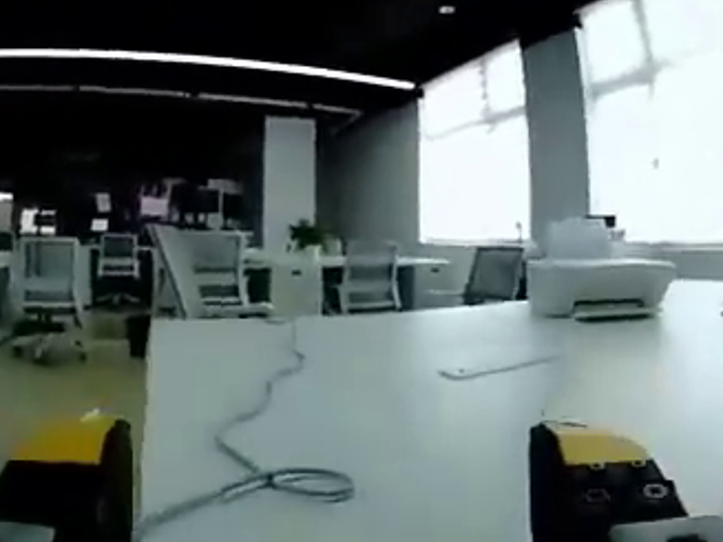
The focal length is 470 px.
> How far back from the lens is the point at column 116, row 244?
Roughly 487 centimetres.
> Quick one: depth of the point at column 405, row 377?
Roughly 73 centimetres.
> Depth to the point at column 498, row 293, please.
Roughly 298 centimetres.
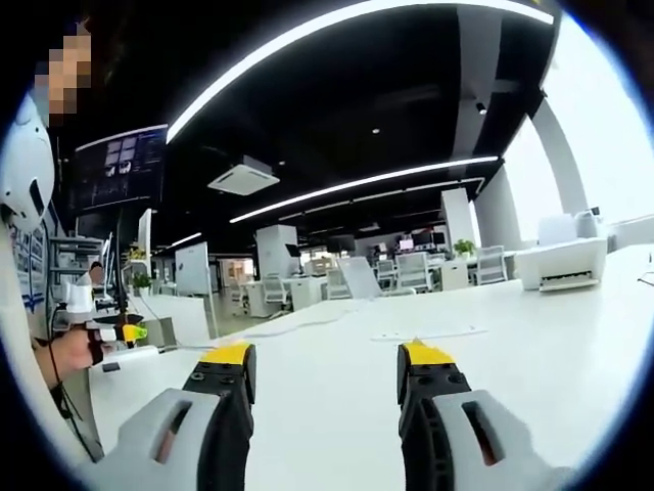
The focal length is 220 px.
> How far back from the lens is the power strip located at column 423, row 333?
Roughly 47 centimetres.
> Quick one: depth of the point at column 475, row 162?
Roughly 334 centimetres.
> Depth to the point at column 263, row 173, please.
Roughly 313 centimetres.
